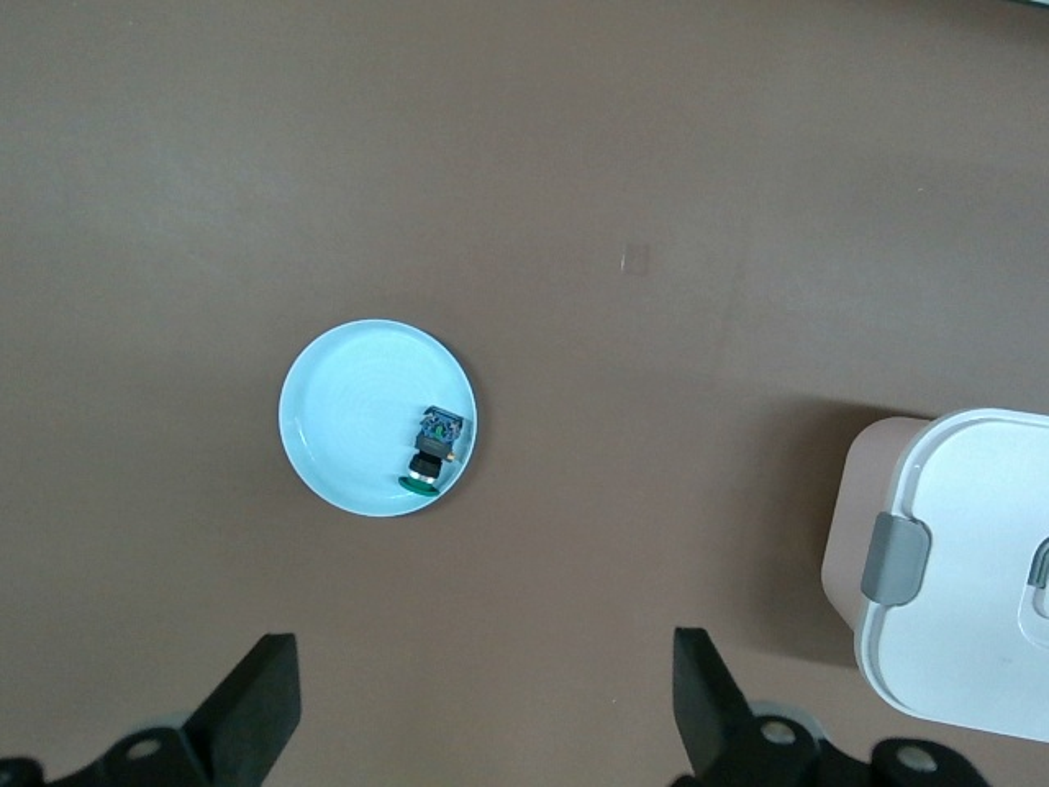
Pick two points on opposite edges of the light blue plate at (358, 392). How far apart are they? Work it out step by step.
Physical span ≈ 18.4 cm
Edge pixels: (377, 320), (377, 515)
Apparent span = 515 - 320 = 195 px
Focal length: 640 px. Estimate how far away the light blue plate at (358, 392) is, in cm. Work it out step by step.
Depth = focal length · physical span / apparent span = 640 · 18.4 / 195 = 60.4 cm
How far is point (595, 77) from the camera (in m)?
0.566
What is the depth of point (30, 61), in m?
0.579
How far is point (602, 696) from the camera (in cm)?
63.2
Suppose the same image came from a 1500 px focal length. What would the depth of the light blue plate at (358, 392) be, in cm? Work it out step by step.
Depth = focal length · physical span / apparent span = 1500 · 18.4 / 195 = 141.5 cm
